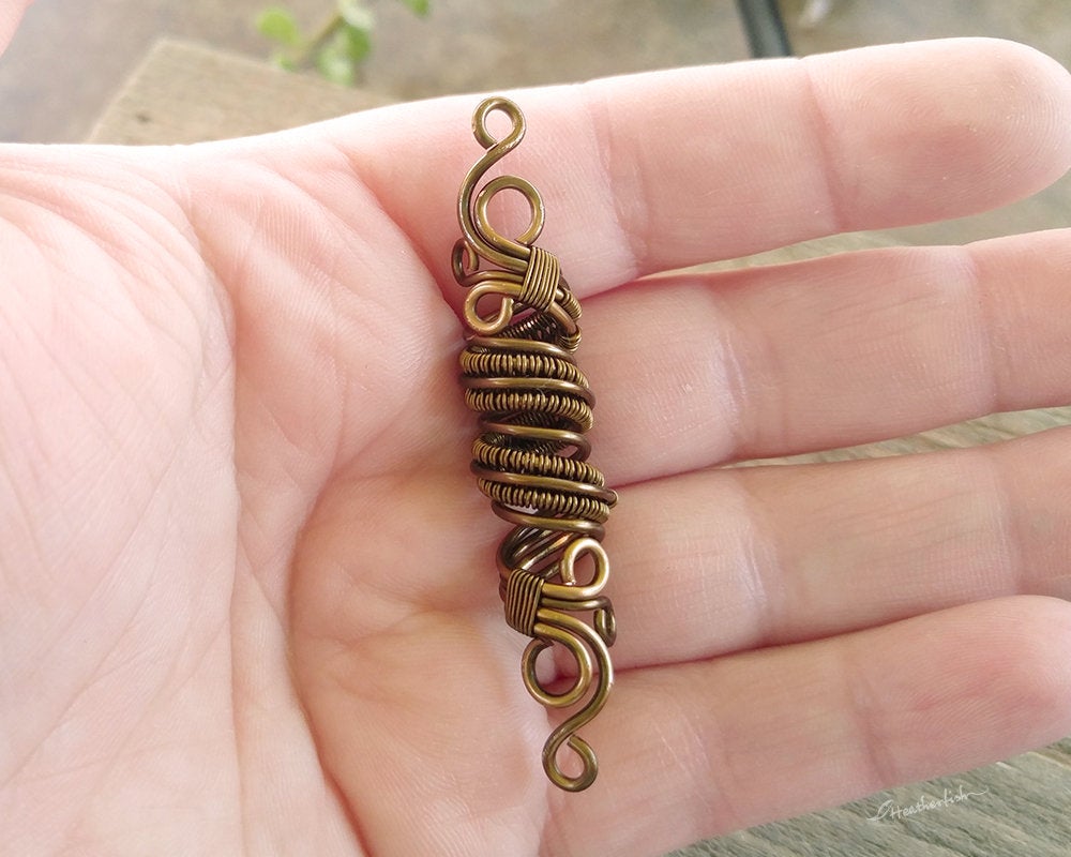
Q: How far away from the viewer does the bronze wire bead at (538, 446) sit?
A: 17.2 centimetres.
Q: What is the maximum extent of the bronze wire bead at (538, 446)?
A: 7.2 centimetres.
